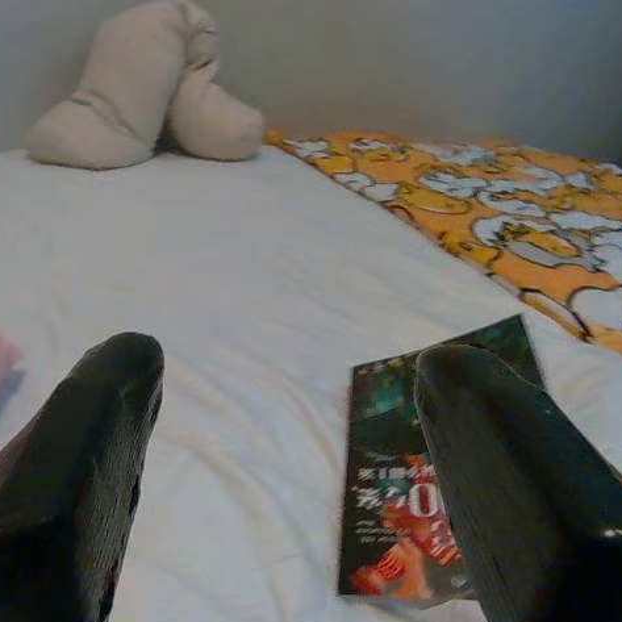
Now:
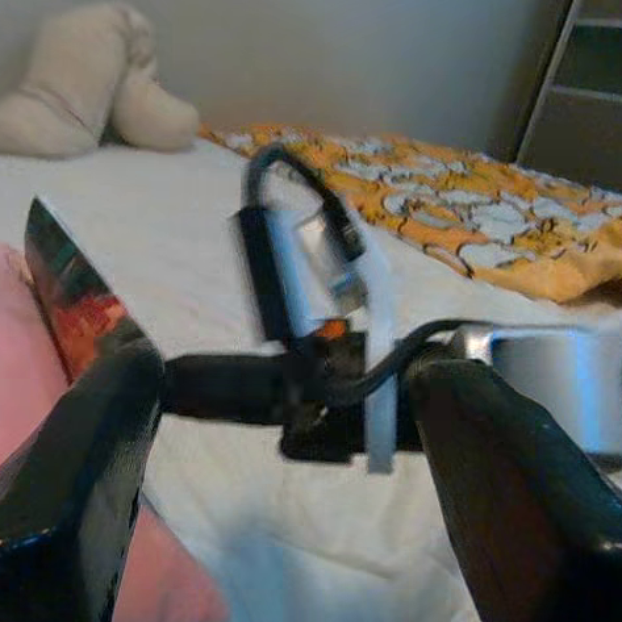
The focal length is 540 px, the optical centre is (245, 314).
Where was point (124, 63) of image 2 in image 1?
[181, 65]
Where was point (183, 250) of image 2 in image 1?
[205, 288]
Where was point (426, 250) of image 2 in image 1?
[524, 297]
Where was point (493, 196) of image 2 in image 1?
out of view
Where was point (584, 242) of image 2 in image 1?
out of view
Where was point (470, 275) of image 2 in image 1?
[586, 337]
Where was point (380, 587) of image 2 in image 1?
out of view
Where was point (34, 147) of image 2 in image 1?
[78, 158]
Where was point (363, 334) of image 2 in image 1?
out of view
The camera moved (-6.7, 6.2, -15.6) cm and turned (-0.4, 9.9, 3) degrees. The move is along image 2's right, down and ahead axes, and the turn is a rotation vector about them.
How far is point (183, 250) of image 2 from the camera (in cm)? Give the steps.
Same point in image 1: (205, 288)
Lens distortion: small
Without the rotation = (205, 288) rotated by (0.4, -9.9, -3) degrees = (108, 288)
Disparity in x = 108 - 183 = -75 px
Pixels from centre = 108 - 245 = -137 px
Depth = (focal length * move right - pixels from centre * move ahead) / disparity = (540 * (-6.7) - (-137) * (-15.6)) / (-75) = (-3618 - 2137.2) / (-75) = -5755.2 / (-75) = 76.7 cm
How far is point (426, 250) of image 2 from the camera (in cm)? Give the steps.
Same point in image 1: (524, 297)
Lens distortion: small
Without the rotation = (524, 297) rotated by (0.4, -9.9, -3) degrees = (413, 283)
Disparity in y = 283 - 250 = 33 px
Pixels from centre = 283 - 314 = -31 px
Depth = (focal length * move down - pixels from centre * move ahead) / disparity = (540 * 6.2 - (-31) * (-15.6)) / 33 = (3348 - 483.6) / 33 = 2864.4 / 33 = 86.8 cm
